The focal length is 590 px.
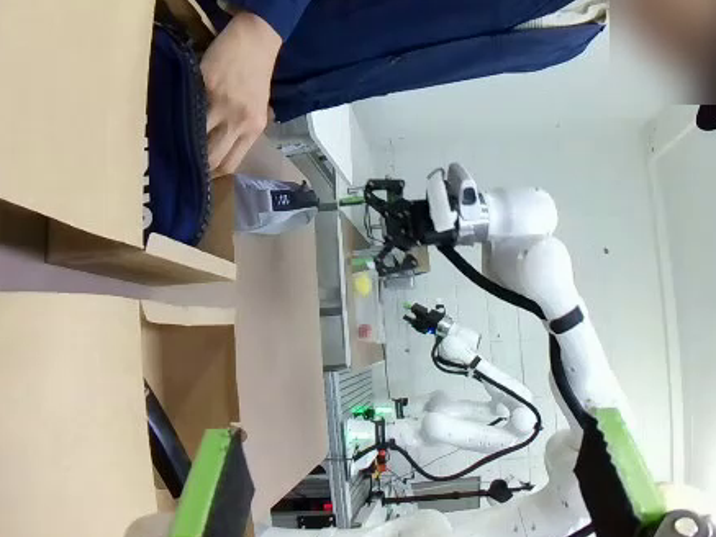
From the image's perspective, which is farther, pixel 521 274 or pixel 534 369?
pixel 534 369

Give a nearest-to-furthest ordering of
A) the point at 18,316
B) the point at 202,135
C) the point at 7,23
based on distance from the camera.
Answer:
1. the point at 7,23
2. the point at 18,316
3. the point at 202,135

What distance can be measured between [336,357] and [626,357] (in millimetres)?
2029

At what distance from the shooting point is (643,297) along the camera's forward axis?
10.957 ft

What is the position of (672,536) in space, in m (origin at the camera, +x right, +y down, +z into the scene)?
(0.053, 0.045, 0.083)

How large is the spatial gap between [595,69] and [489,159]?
94.1cm

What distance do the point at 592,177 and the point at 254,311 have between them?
3.16 m

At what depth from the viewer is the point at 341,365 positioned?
208.6cm

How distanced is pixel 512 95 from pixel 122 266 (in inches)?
124.51

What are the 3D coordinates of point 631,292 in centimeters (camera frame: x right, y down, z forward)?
(166.5, 14.0, 336.0)

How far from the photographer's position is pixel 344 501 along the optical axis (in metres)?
2.08

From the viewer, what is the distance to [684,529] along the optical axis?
8.5cm

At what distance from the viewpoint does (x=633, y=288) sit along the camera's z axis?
11.020 ft

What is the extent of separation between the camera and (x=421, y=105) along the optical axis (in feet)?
11.12

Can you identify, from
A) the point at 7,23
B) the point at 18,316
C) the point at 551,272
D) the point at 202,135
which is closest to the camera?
the point at 7,23

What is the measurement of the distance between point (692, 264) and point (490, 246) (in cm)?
256.7

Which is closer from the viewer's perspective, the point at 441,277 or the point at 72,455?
the point at 72,455

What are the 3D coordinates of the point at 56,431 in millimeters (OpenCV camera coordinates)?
(-160, 85, 279)

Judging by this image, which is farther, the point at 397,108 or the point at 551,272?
the point at 397,108

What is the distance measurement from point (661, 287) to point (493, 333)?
1.09m

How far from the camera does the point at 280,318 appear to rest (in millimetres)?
970

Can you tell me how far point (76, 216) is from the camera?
29.9 cm

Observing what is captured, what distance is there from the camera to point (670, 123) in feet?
10.16
